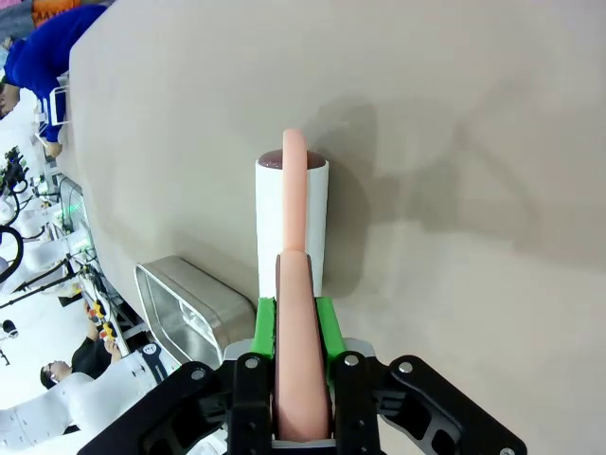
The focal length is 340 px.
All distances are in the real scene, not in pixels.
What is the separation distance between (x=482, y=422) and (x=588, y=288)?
10.5 cm

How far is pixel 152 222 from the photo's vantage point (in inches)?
17.53

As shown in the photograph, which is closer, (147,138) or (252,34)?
(252,34)

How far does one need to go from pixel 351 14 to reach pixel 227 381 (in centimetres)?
19.8

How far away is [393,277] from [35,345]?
183.77 inches

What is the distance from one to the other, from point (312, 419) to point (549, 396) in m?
0.162

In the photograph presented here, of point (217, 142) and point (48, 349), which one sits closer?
point (217, 142)

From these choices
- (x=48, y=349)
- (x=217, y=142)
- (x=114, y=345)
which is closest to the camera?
(x=217, y=142)

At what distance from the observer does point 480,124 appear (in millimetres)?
148

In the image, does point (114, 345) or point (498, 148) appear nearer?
point (498, 148)

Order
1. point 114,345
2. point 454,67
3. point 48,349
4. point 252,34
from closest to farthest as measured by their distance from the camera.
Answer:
point 454,67 < point 252,34 < point 114,345 < point 48,349

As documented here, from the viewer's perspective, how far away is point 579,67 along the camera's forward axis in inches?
4.11

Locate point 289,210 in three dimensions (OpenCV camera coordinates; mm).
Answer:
(-8, -12, 177)

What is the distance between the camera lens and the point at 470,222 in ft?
0.549

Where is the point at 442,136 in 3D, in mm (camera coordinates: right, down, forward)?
(72, -50, 164)

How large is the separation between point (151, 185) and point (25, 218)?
227.5cm

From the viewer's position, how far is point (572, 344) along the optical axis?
14.0 centimetres

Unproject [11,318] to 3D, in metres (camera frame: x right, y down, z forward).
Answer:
(-3.628, 1.048, 3.049)

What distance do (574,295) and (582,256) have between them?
0.85 inches

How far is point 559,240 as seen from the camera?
136mm

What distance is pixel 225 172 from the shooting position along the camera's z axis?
295 mm

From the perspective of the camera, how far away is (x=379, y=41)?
16.8cm

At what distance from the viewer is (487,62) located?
0.135m
